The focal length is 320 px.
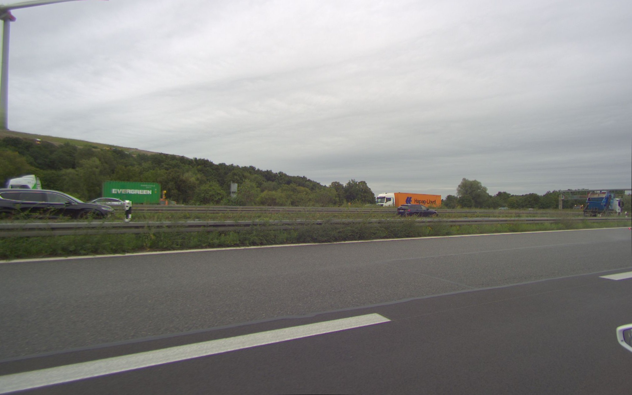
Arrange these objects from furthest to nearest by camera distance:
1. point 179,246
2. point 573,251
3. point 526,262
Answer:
point 573,251
point 179,246
point 526,262

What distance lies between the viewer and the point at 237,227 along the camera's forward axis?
1047 centimetres

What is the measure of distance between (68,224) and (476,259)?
10.5 m

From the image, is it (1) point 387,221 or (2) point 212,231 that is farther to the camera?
(1) point 387,221

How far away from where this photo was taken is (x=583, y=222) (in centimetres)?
2406

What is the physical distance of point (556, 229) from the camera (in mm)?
19772

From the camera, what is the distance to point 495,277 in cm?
651

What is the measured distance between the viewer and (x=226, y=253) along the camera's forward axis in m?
8.35

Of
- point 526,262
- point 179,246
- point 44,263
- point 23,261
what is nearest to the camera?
point 44,263

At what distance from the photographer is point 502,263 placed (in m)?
8.02

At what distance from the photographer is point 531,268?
7574 mm

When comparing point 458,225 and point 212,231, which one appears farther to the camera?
point 458,225

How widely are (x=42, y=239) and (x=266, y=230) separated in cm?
561

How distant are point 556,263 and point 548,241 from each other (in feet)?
20.0

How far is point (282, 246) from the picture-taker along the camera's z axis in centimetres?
999

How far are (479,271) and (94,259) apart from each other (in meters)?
9.06

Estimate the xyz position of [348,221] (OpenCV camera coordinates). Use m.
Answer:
(1.16, 0.82, 12.75)

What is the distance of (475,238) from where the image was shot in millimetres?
13635

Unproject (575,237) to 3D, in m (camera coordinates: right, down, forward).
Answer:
(11.95, 1.67, 15.09)

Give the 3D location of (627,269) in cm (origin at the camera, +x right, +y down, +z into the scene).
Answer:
(742, 161, 776)

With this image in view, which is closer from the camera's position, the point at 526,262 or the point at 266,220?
the point at 526,262

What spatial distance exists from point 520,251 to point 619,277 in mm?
3405

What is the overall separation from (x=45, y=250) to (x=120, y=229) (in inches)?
63.3
